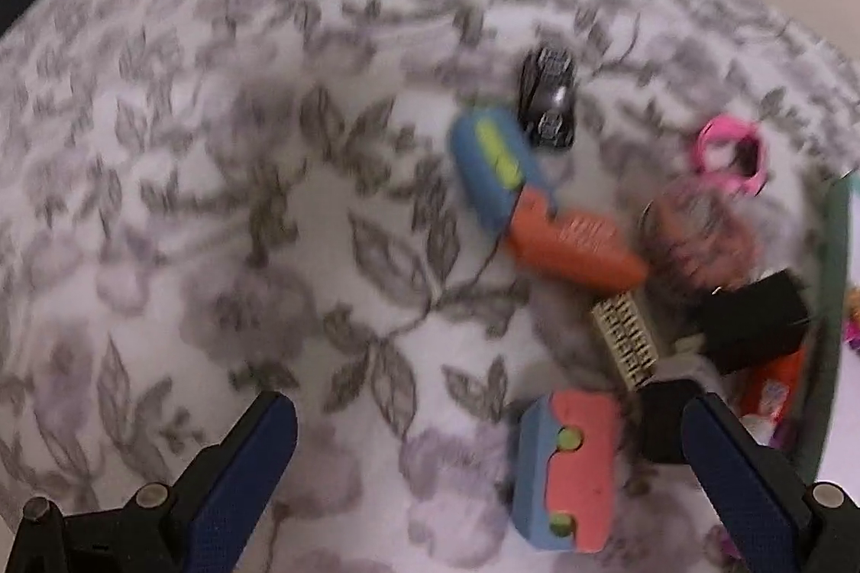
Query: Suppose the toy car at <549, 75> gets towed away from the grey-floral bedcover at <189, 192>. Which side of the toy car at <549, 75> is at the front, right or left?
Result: Right.
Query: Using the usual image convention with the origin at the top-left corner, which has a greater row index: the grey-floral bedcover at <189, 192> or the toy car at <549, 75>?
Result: The grey-floral bedcover.
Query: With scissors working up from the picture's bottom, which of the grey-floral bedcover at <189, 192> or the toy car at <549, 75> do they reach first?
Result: The grey-floral bedcover.
